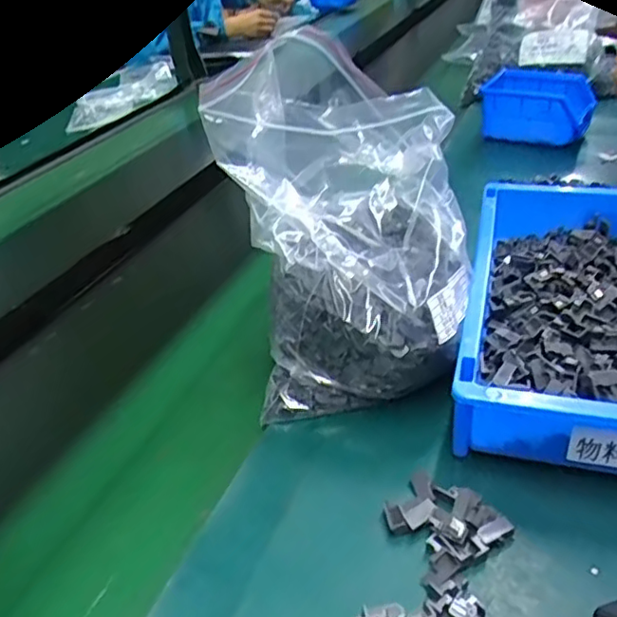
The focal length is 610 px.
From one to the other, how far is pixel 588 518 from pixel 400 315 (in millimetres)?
165

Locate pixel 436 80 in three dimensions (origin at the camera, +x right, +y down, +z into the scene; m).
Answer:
(0.289, -0.517, 1.388)

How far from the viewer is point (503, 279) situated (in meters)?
0.53

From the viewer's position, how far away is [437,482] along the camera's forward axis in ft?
1.26

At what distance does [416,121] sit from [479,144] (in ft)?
1.54

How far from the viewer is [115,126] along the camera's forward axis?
49.44 inches

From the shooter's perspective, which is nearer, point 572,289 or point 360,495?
point 360,495

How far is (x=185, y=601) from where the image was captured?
334mm

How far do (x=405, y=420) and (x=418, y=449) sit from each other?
0.03 metres

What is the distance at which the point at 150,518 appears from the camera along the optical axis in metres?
0.39

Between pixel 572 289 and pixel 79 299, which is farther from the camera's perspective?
pixel 79 299

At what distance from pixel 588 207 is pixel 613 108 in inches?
13.32

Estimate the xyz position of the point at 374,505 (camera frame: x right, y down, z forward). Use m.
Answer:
(0.042, 0.125, 0.389)

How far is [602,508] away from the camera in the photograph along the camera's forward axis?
36.9 centimetres

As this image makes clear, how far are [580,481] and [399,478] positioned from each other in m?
0.11

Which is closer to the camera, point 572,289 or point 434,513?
point 434,513

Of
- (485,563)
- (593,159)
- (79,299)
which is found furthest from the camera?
(593,159)

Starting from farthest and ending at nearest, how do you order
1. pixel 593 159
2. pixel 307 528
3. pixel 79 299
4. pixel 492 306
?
pixel 593 159, pixel 79 299, pixel 492 306, pixel 307 528

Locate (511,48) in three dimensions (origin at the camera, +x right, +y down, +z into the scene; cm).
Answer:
(33.4, -42.7, 100.9)

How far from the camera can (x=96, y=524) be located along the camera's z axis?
394 mm

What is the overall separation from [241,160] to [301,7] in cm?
209.7

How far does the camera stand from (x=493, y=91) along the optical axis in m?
0.87

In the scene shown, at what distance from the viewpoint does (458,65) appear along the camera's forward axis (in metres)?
1.25
